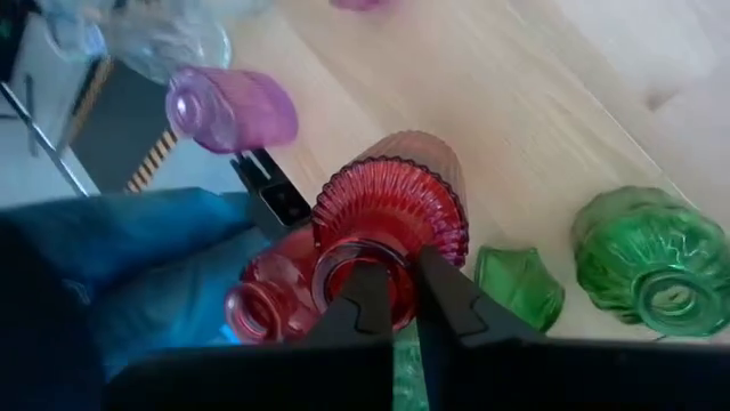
Prompt: In a depth visualization where nearer surfaces are drawn brighter, which would appear darker, the red vase near (389, 210) or the ribbed pink vase near (229, 107)?
Options: the red vase | the ribbed pink vase
Response: the ribbed pink vase

Prompt: Does hugging the right side of the frame give more or less clearance from the ribbed pink vase near (229, 107) than hugging the left side?
Options: more | less
Response: more

Prompt: If a box is put right beside the ribbed pink vase near (229, 107) on its right-hand side in the picture, is it horizontally closer to the red vase near (389, 210) than the ribbed pink vase near (229, 107) is?
Options: yes | no
Response: yes

Prompt: Reading the photo as a north-up map, which of the red vase near (389, 210) or the ribbed pink vase near (229, 107) would you reach first when walking in from its northern edge?
Options: the red vase | the ribbed pink vase
Response: the ribbed pink vase

Prompt: If this photo were turned upside down, which would then appear lower in it: the ribbed pink vase near (229, 107) or the red vase near (389, 210)?
Options: the red vase | the ribbed pink vase
Response: the ribbed pink vase

Prompt: If the camera were focused on the red vase near (389, 210), would switching to the ribbed pink vase near (229, 107) mean focusing farther away?
Options: yes | no
Response: yes

